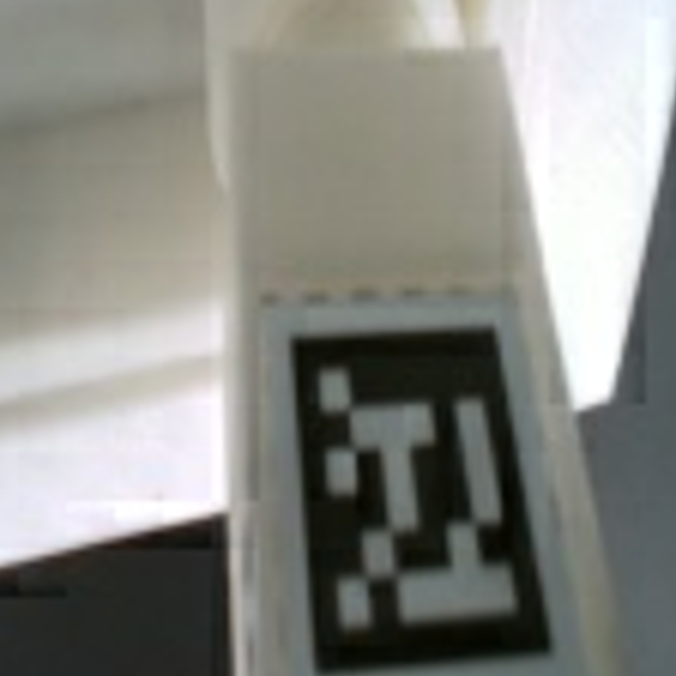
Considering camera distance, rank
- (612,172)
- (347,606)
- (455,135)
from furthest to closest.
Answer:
(612,172) → (455,135) → (347,606)

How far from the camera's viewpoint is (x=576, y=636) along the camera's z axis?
0.083 metres

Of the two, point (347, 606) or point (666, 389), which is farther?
point (666, 389)

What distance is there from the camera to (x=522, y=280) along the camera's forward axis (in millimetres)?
97

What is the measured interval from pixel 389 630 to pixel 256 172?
0.108 ft

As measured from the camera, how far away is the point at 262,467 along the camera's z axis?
0.285ft

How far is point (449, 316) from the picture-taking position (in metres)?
0.095

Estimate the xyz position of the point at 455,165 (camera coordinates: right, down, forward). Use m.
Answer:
(0.013, -0.010, 0.102)

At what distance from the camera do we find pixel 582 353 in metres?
0.153

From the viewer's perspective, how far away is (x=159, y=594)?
223mm

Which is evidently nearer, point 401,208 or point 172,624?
point 401,208

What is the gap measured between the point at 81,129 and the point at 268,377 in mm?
74

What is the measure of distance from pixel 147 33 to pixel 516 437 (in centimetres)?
8.0

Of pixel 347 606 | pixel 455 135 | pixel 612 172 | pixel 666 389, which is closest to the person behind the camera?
pixel 347 606

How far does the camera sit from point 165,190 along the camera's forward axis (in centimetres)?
14.7

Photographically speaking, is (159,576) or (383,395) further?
(159,576)

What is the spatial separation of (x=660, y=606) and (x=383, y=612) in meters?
0.195

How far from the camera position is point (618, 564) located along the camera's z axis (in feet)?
0.800

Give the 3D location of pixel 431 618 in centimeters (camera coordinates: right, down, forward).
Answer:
(0.8, 1.4, 8.3)

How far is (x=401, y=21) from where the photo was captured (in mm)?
115

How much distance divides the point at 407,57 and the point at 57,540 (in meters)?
0.079

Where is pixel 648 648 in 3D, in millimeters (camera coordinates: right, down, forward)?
(86, 48, 266)

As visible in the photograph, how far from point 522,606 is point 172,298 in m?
0.071
